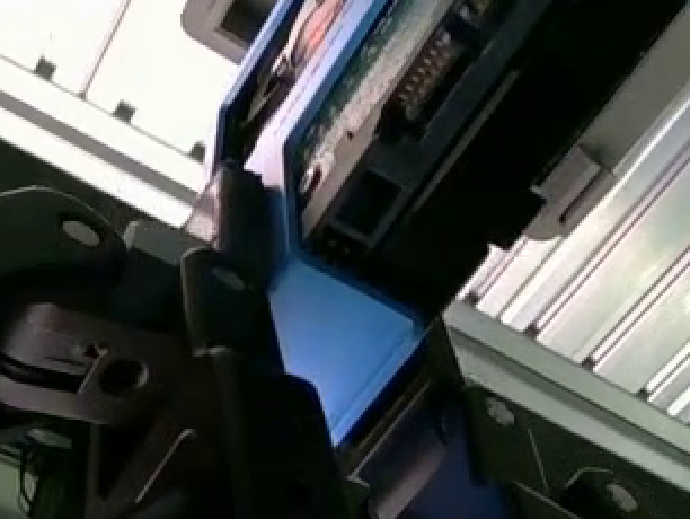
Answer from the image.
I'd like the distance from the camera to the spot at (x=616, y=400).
50.5 cm
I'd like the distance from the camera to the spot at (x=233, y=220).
13.8 cm
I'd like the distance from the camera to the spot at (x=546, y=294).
47.0 cm
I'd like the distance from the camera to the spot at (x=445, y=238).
13.1 cm
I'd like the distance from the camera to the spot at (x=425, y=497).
11.9 cm
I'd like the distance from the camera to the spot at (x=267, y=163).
16.6 cm
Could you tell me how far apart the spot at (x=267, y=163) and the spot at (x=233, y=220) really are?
3.1 cm
